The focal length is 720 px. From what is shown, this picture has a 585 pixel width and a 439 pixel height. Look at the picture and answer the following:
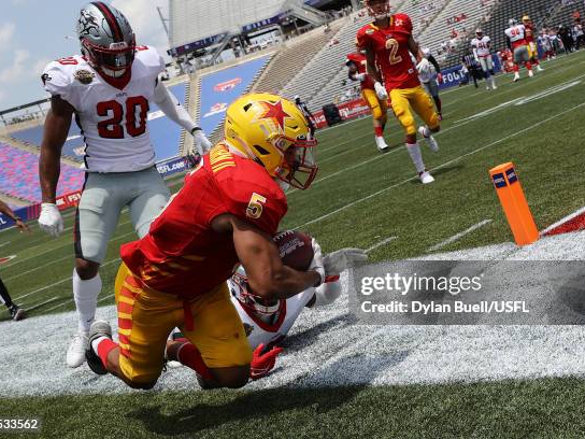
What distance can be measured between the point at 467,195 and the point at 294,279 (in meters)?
4.33

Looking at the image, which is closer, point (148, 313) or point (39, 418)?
point (148, 313)

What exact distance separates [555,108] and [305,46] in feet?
114

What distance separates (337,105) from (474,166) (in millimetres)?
23915

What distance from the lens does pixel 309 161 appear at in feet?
10.9

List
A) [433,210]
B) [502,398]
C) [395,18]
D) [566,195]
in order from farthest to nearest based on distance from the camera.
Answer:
1. [395,18]
2. [433,210]
3. [566,195]
4. [502,398]

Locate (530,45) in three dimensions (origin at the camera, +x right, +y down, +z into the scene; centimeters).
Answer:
(688, -501, 2069)

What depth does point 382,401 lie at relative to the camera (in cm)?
307

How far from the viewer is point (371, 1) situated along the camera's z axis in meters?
8.62

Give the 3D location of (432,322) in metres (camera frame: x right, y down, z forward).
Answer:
(0.76, 0.55, 3.86)

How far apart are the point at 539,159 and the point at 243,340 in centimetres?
494

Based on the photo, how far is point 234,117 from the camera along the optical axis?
3.21m

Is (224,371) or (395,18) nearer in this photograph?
(224,371)

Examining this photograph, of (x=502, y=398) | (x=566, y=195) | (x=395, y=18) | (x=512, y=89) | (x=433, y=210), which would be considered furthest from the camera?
(x=512, y=89)

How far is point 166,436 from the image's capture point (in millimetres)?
3456

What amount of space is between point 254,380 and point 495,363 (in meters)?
1.38

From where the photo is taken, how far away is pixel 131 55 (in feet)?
14.8

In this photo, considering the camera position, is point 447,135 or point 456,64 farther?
point 456,64

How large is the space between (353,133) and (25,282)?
11.7m

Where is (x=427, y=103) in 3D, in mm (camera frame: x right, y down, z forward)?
(1622, -1389, 8609)

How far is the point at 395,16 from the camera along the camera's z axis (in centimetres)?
894

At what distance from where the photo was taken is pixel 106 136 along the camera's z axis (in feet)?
15.4

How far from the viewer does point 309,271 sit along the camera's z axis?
3.24 m
